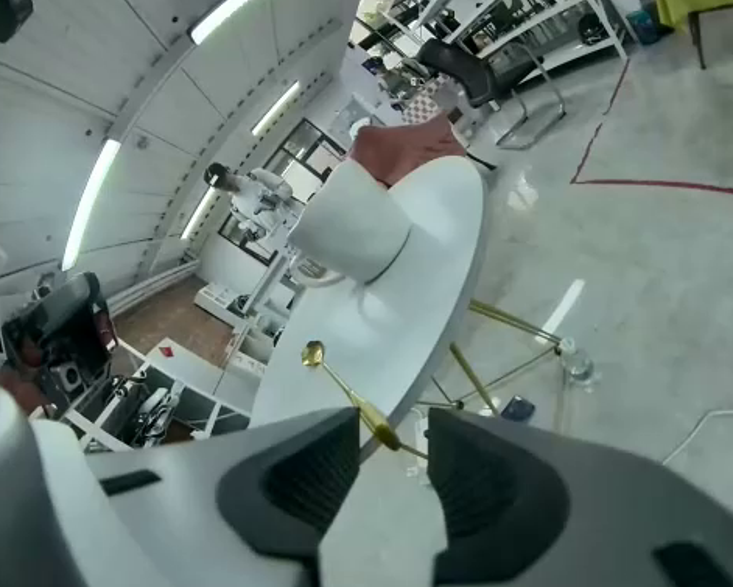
From where the picture was taken, the cup at pixel [350, 235] is about 20 centimeters away.
The point at [221, 206] lies at roughly 468 centimeters from the camera.
The point at [475, 360] is at a depth of 85 centimeters.
Comparing the point at [210, 299] and the point at [431, 273], the smaller distance from the camera belongs to the point at [431, 273].
Measured in 3D, the distance from the cup at pixel [350, 235] to the point at [238, 347] is 374 centimeters.
